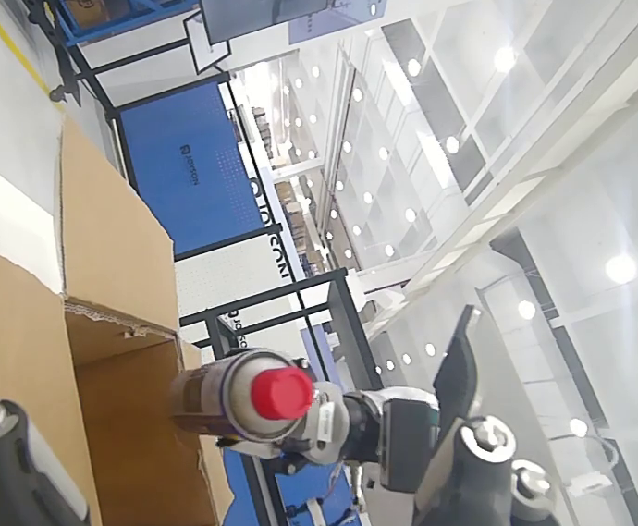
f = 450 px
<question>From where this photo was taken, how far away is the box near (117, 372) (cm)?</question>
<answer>Its depth is about 50.2 cm.</answer>
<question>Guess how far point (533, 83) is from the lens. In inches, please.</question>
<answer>Point (533, 83) sits about 189.9 in away.</answer>
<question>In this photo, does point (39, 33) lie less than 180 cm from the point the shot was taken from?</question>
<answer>no</answer>
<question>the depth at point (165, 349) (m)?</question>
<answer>Around 0.515 m.</answer>
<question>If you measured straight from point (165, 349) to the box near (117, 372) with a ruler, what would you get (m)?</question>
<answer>My estimate is 0.065 m.</answer>
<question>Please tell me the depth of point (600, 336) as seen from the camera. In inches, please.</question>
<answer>It's roughly 197.9 in from the lens.</answer>
